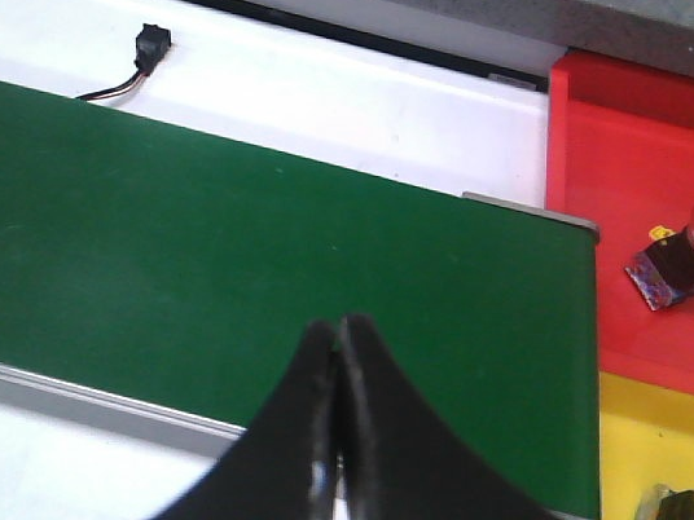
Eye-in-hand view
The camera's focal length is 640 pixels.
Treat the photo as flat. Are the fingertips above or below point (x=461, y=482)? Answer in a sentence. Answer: In the photo, the fingertips are above point (x=461, y=482).
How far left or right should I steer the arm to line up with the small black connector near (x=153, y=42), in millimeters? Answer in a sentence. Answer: In the left-right direction, the small black connector near (x=153, y=42) is displaced from the claw by 137 mm to the left.
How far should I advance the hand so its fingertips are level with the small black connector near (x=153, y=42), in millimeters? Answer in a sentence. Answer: Only counting the approach direction, the small black connector near (x=153, y=42) is forward of the fingertip plane by 380 mm.
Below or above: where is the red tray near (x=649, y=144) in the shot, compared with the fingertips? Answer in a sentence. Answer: In the shot, the red tray near (x=649, y=144) is above the fingertips.
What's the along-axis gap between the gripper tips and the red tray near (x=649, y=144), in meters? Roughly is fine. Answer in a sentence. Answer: For the fingertips to be even with the red tray near (x=649, y=144), the arm must advance 0.37 m.
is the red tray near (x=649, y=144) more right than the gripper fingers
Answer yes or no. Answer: Yes
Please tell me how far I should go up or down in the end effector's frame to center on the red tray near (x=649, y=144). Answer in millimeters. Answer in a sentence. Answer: The gripper's vertical error to the red tray near (x=649, y=144), expressed in its own frame, is 64 mm down.
